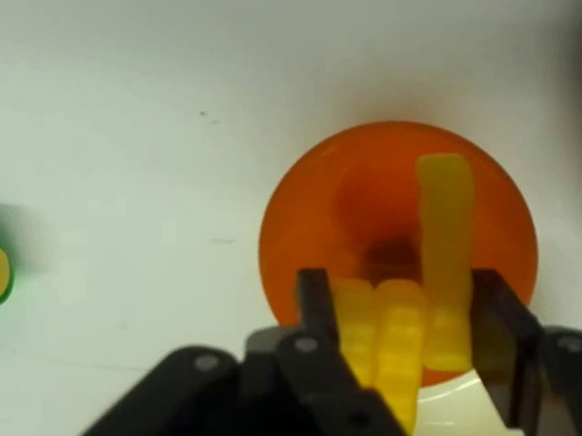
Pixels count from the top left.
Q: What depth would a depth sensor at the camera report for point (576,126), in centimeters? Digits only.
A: 25.1
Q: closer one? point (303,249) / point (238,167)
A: point (303,249)
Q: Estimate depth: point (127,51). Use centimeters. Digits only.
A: 26.9
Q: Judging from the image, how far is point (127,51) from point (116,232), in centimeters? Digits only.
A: 7.8
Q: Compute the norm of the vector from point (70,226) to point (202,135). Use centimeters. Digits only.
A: 7.5
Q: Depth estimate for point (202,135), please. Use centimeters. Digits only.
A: 27.5
